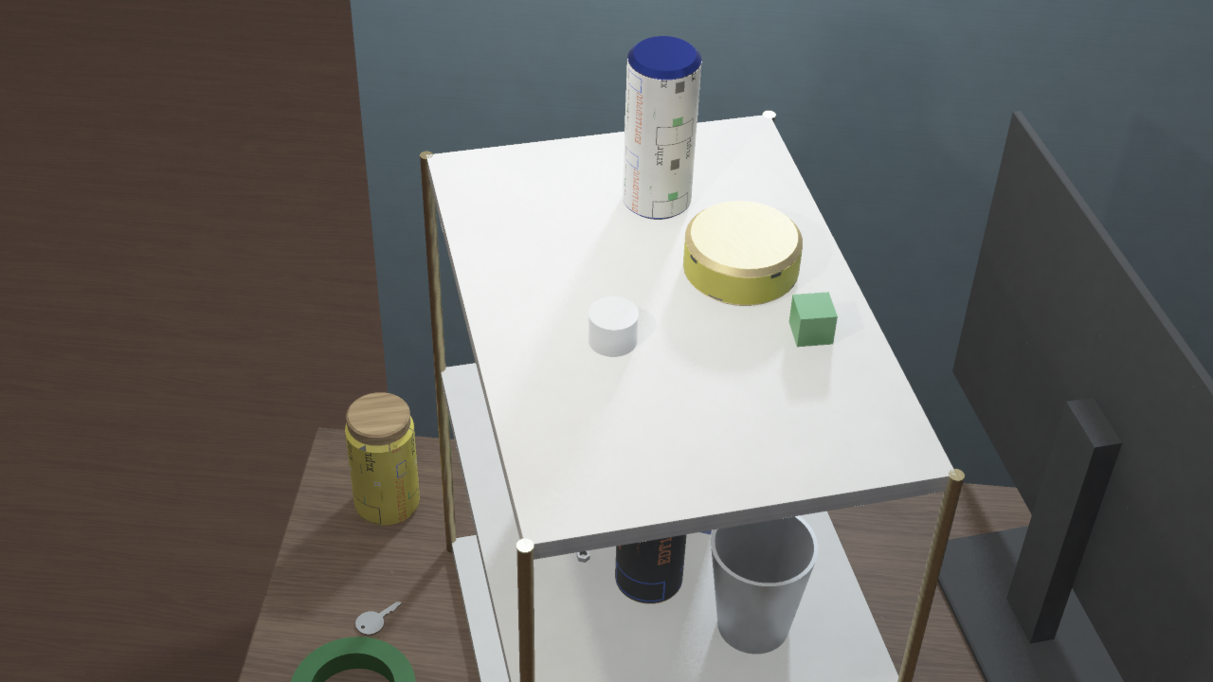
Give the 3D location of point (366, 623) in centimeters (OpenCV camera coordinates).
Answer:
(-22.8, 26.8, 155.4)

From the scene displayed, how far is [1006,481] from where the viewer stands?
86.37 inches

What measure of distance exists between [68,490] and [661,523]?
5.874 ft

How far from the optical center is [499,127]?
187.7cm

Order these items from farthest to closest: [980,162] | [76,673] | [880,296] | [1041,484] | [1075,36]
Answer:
1. [76,673]
2. [880,296]
3. [980,162]
4. [1075,36]
5. [1041,484]

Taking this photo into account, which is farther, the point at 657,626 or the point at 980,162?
the point at 980,162

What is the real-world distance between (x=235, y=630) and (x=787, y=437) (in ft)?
4.948

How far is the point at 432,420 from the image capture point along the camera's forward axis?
221.9 cm

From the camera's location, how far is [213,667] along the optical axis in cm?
234.0

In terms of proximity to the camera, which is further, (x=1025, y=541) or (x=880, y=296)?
(x=880, y=296)

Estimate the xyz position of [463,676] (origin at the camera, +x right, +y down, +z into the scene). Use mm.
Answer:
(-132, 311, 1516)

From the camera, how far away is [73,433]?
2668 millimetres

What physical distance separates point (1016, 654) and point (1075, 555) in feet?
0.428

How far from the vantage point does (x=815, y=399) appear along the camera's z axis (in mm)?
1107

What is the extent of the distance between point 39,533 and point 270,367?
0.479m

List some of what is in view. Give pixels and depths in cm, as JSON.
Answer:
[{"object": "block", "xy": [813, 319], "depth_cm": 112.8}, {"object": "cup", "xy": [766, 561], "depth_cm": 125.0}]

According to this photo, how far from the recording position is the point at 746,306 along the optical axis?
3.851 feet

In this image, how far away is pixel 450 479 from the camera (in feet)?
5.090
